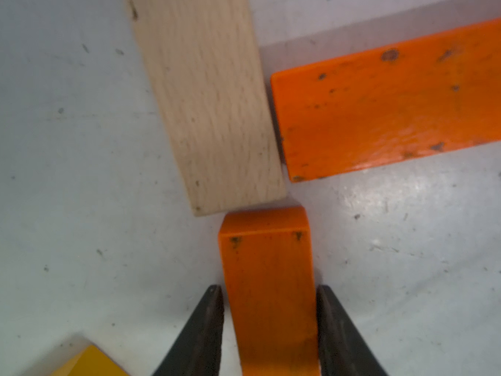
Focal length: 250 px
Along the gripper frame's vertical axis, how far is the long orange block seen at [440, 94] from where the gripper points? Answer in millimetres. Return JSON. Use signs: + is down.

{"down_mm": -73}

how far left right up down to get on the plain wooden block seen at [203, 80]
Answer in millimetres. Return JSON. Positive means right and down.

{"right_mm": -15, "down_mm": -76}

The gripper needs to line up with the short orange block seen at [266, 252]; what side-to-side move does that take? Answer in millimetres. Return JSON. Use signs: + is right.

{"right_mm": 1}

For alignment with the long orange block seen at [440, 94], would you move the gripper left or right? Return JSON.

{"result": "right"}

